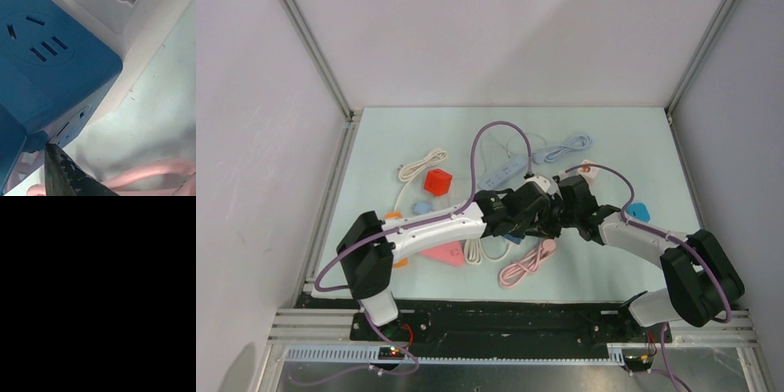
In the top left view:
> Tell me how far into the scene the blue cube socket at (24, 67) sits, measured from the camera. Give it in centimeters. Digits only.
12.9
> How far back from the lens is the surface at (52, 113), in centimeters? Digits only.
12.3
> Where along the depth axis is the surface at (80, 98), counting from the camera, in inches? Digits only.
5.2
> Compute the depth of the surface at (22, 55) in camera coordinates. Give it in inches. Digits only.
5.2
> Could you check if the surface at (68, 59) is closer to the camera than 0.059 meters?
no
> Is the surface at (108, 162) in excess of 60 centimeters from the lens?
no
